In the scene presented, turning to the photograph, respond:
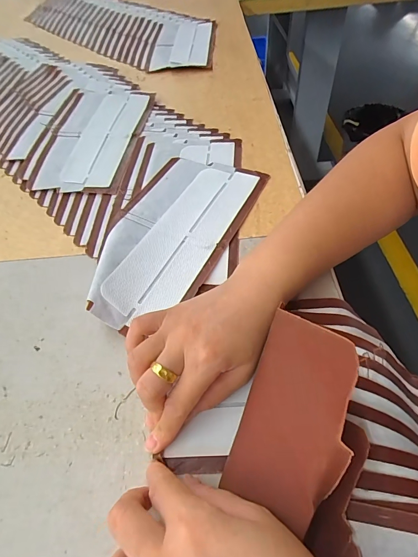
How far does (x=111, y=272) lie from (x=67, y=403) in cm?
11.6

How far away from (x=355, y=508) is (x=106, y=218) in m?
0.34

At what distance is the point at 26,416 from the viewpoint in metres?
0.26

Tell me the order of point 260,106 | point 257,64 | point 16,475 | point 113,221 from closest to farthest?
point 16,475, point 113,221, point 260,106, point 257,64

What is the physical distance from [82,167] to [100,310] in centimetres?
22.4

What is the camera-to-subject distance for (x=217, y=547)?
0.14 meters

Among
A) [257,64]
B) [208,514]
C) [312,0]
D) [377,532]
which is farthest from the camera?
[312,0]

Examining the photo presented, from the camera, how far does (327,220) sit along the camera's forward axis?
27.6cm

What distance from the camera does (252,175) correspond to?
40.1 cm

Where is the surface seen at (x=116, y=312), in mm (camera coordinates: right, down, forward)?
(-81, 30, 291)

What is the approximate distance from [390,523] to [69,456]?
20.7 centimetres

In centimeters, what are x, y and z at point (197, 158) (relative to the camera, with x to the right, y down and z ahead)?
(-1.5, -15.5, 43.1)

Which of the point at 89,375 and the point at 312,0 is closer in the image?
the point at 89,375

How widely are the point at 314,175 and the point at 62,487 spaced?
1.45 m

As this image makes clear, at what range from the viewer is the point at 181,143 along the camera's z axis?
0.45m

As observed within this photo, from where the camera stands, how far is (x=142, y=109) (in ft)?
1.69

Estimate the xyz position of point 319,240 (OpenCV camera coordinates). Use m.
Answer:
(0.089, -0.031, 0.270)

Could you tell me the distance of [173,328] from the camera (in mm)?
237

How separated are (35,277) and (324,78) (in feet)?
4.03

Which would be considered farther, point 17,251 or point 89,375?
point 17,251

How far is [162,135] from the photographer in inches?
18.29

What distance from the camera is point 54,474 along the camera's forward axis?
0.760 ft

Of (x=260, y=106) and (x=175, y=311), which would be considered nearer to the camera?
(x=175, y=311)
